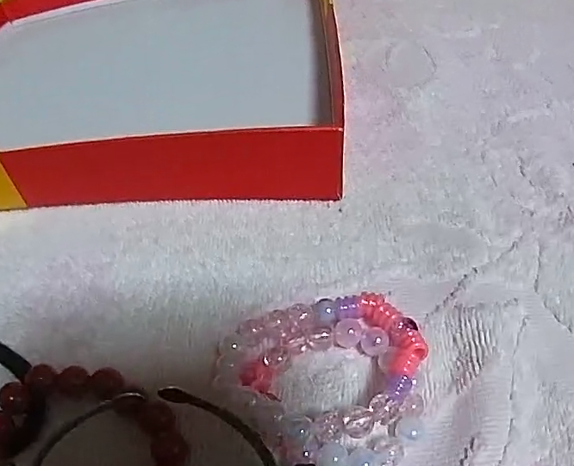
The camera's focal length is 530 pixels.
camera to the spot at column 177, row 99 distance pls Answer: 247 mm.
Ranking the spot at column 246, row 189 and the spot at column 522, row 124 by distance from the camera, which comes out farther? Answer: The spot at column 522, row 124.
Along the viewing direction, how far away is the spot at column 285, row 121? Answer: 229 mm.
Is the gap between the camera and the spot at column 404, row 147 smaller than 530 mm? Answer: Yes.
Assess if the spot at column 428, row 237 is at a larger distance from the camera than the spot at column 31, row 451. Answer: Yes.
